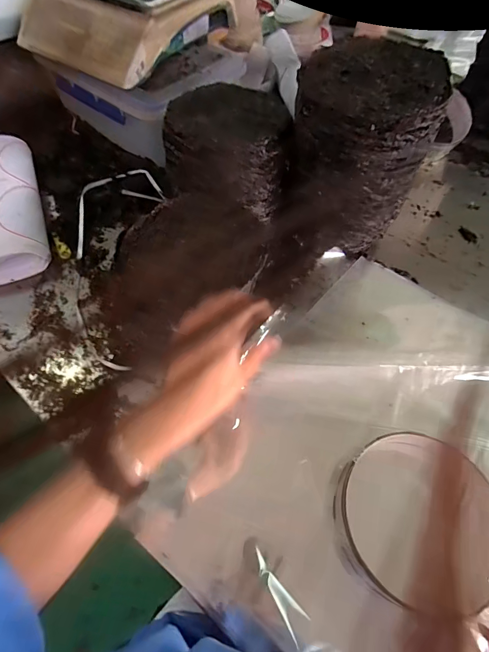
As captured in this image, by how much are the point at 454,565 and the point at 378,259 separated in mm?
494

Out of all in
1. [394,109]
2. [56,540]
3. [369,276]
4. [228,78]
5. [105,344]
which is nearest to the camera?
[56,540]

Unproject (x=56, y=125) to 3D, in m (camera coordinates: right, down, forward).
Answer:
(-0.441, -0.471, 0.845)

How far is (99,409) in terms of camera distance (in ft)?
1.749

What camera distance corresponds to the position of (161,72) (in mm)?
723

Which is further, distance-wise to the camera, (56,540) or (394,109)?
(394,109)

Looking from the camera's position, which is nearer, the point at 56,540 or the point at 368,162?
the point at 56,540

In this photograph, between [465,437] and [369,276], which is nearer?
[465,437]

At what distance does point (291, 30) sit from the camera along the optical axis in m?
1.141

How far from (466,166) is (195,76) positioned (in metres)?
0.650

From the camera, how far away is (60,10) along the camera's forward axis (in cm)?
67.9

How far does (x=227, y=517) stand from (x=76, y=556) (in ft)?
0.779

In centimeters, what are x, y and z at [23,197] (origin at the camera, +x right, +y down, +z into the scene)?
(-40.0, -23.3, 65.1)

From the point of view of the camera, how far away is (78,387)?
1.765 feet

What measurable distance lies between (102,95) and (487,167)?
864 mm

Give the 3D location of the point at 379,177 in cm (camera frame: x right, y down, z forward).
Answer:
(19.7, -21.6, 52.3)

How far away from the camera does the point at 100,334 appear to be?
58.4cm

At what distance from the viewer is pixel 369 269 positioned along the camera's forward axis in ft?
2.171

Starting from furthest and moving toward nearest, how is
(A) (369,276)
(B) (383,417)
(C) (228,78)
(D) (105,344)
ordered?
(C) (228,78), (A) (369,276), (D) (105,344), (B) (383,417)

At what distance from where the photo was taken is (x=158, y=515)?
509mm

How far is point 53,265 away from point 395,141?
584 mm

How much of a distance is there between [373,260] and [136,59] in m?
0.553

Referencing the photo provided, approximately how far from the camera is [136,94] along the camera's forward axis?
0.666 metres
